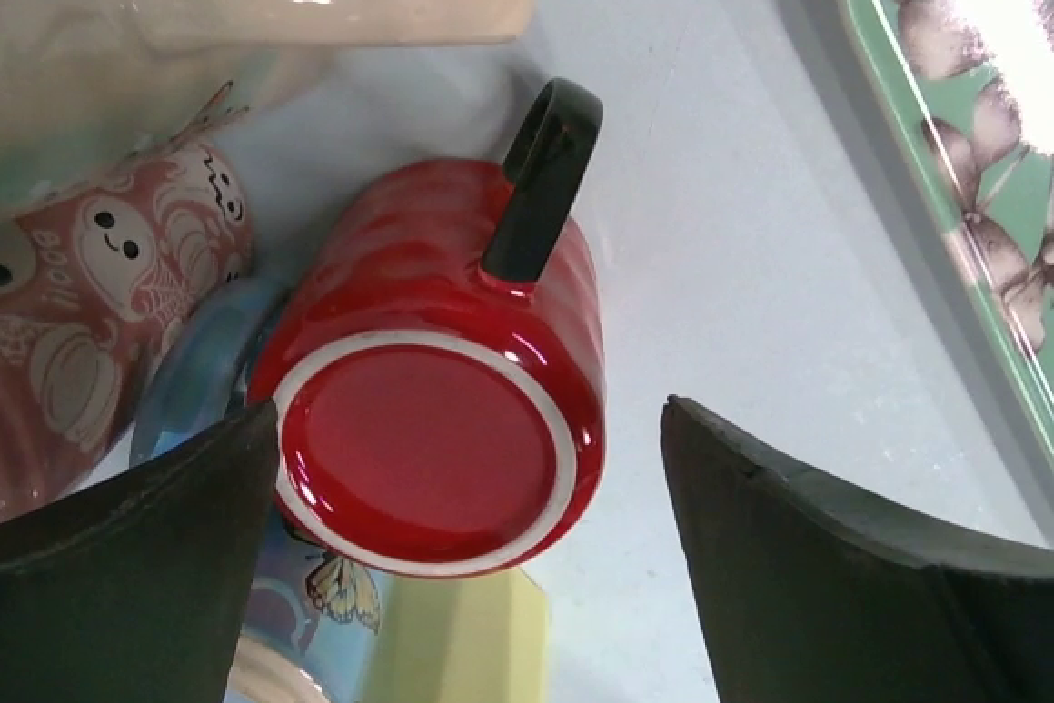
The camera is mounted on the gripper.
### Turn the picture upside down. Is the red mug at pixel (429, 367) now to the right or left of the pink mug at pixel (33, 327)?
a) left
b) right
a

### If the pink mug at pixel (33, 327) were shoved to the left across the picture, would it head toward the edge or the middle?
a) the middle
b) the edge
b

